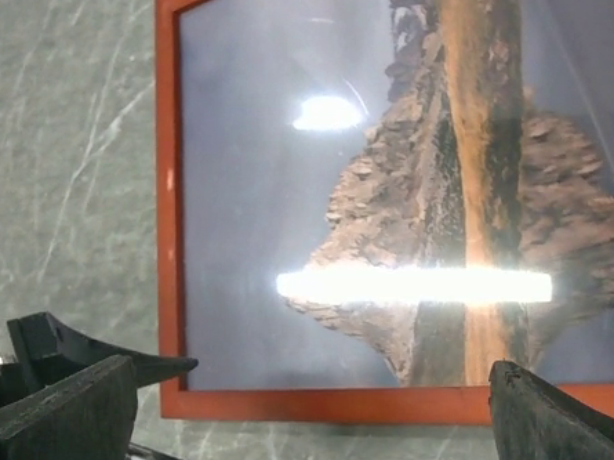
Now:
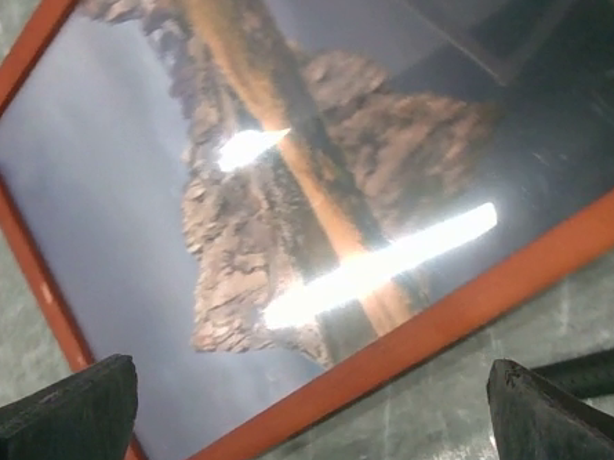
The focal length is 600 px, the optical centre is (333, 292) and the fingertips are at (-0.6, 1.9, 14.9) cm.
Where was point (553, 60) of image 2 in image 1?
out of view
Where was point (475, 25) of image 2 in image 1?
out of view
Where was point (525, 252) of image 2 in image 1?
out of view
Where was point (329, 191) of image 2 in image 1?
[490, 236]
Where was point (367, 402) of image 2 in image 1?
[428, 429]
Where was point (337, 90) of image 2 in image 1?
[546, 155]
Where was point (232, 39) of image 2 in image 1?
[472, 56]
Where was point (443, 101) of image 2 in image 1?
out of view
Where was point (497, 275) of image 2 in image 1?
[606, 392]
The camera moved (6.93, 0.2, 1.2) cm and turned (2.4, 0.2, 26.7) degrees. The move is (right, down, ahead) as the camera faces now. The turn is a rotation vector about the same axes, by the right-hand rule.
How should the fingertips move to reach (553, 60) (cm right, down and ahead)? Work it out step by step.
In image 1: out of view, so can't triangulate
Depth ≈ 26.0 cm
Right of the camera ≈ 9.6 cm
Down from the camera ≈ -10.2 cm
Offset = (right, down, depth) - fingertips = (9.6, -10.2, 26.0) - (-0.6, 1.9, 14.9) = (10.2, -12.1, 11.1) cm
Would the fingertips close on that exact spot? no
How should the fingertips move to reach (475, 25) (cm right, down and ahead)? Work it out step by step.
In image 1: out of view, so can't triangulate
Depth ≈ 27.6 cm
Right of the camera = (x - centre x) · depth / focal length = (475 - 333) · 27.6 / 600 = 6.5 cm
Down from the camera = (y - centre y) · depth / focal length = (25 - 292) · 27.6 / 600 = -12.3 cm
Offset = (right, down, depth) - fingertips = (6.5, -12.3, 27.6) - (-0.6, 1.9, 14.9) = (7.1, -14.2, 12.7) cm
Would the fingertips close on that exact spot? no
